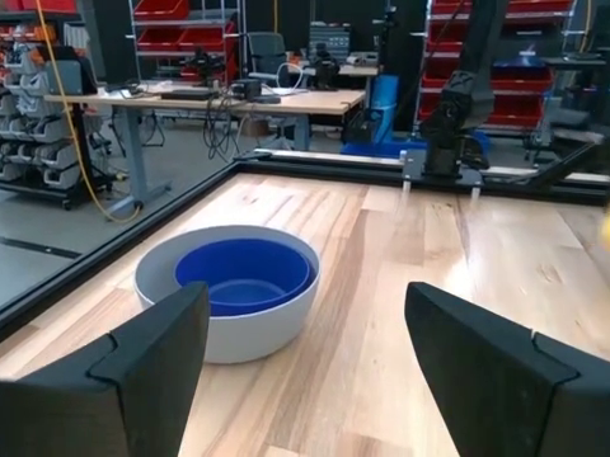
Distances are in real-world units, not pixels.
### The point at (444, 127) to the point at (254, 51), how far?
Approximately 367.0 centimeters

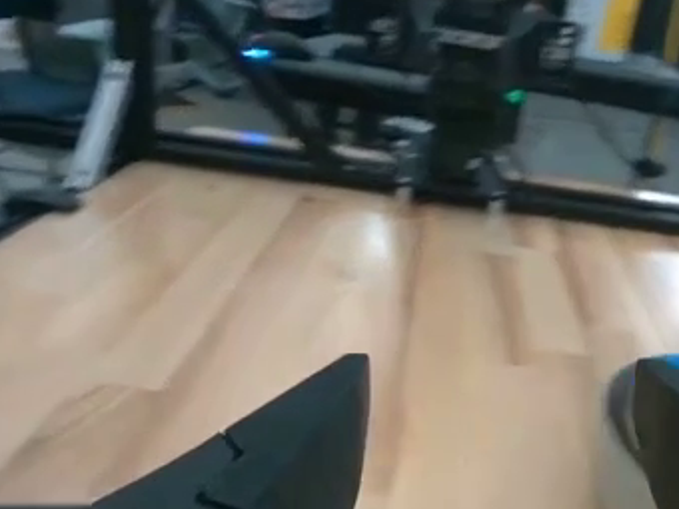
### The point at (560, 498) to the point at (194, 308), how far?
Approximately 28.6 centimeters

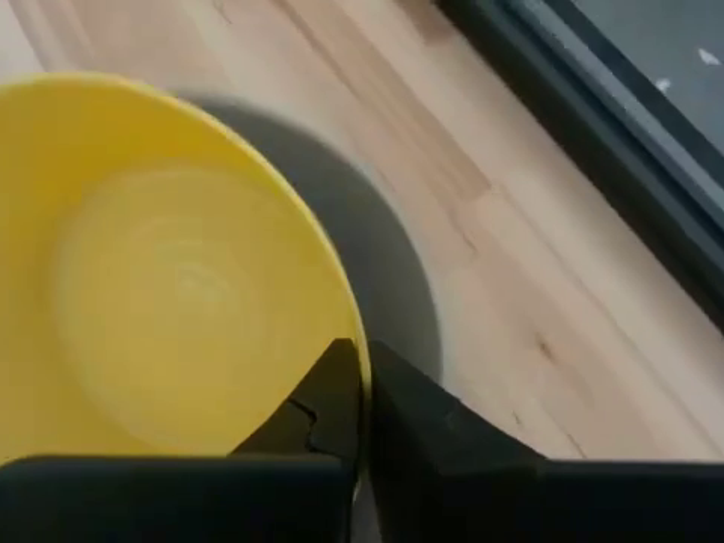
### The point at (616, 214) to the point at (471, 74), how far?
Approximately 9.2 centimeters

